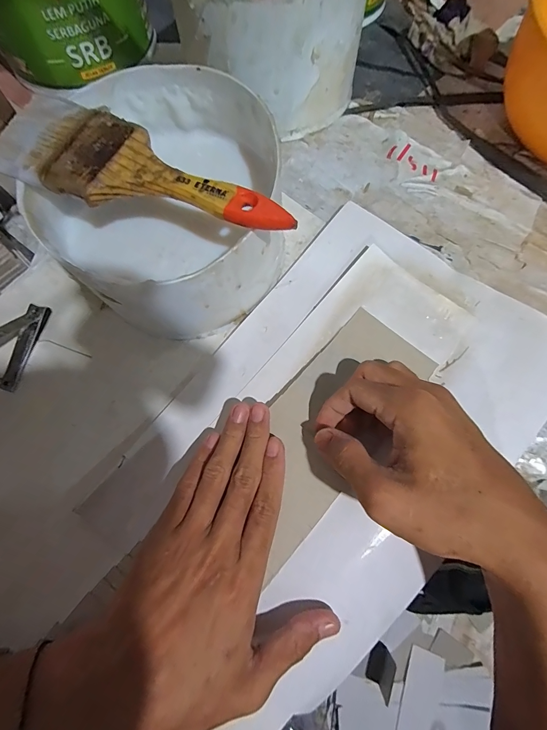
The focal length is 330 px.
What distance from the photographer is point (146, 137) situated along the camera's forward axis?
0.220 meters

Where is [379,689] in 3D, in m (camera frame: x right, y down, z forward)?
(0.236, 0.720, 0.741)

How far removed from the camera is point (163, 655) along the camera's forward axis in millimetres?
169

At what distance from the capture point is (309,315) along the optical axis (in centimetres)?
28.3

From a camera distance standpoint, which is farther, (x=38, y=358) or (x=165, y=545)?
(x=38, y=358)

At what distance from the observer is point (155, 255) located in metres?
0.247

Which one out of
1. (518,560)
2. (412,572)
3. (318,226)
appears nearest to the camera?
(518,560)

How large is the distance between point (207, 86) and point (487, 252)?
0.871ft

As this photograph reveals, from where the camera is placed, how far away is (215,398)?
0.875ft

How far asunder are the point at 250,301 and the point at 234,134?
134 millimetres

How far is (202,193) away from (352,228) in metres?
0.148

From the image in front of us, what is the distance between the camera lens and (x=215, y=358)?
27.7cm

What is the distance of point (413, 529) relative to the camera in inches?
6.51

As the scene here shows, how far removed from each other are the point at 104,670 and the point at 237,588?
7.1 centimetres

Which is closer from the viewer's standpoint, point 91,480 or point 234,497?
point 234,497

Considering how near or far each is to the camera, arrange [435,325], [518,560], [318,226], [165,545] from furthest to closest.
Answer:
[318,226]
[435,325]
[165,545]
[518,560]

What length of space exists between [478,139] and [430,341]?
24.3 cm

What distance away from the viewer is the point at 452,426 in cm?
18.0

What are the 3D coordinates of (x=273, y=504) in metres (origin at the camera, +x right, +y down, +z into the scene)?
(0.000, 0.090, 0.215)

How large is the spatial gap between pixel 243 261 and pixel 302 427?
0.412 feet

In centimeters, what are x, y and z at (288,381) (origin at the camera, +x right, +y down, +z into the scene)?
(1.2, 1.4, 26.8)

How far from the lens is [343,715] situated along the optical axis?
0.732m

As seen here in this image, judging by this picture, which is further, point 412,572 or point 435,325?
point 435,325
